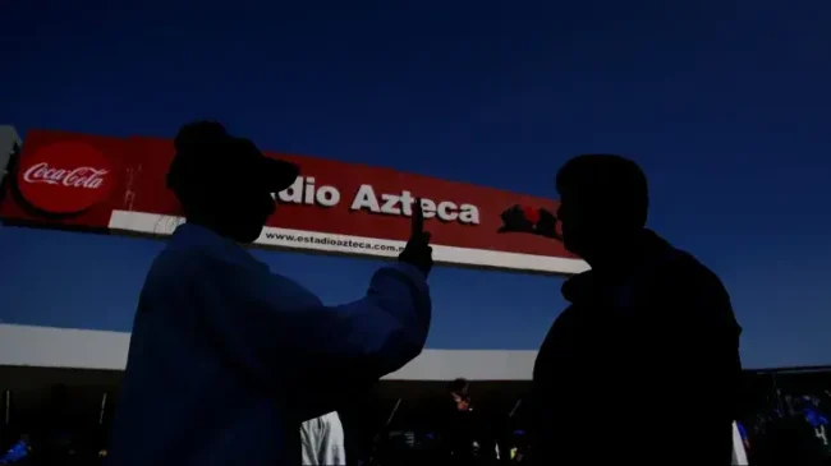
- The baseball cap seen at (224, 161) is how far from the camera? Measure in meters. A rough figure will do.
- About 1.3 metres
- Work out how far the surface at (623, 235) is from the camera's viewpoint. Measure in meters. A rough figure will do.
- About 1.4 metres
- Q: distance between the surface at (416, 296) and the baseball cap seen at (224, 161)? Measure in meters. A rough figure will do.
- About 0.5 metres
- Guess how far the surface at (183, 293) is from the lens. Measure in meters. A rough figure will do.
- About 1.2 metres
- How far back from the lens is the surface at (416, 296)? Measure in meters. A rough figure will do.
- About 1.2 metres
